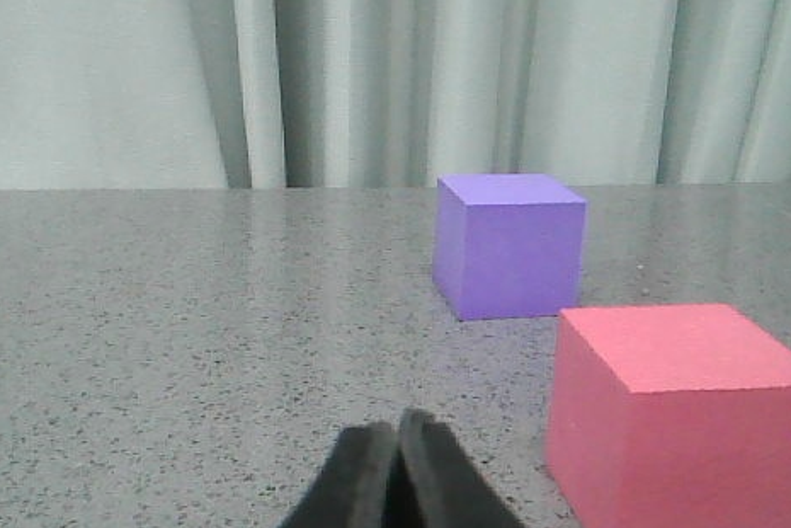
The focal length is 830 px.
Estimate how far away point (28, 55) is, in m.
0.594
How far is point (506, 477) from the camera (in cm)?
28.5
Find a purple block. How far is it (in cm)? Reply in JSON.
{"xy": [509, 244], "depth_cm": 40.2}
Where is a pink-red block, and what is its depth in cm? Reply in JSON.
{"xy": [684, 431], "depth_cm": 22.9}
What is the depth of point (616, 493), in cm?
23.6
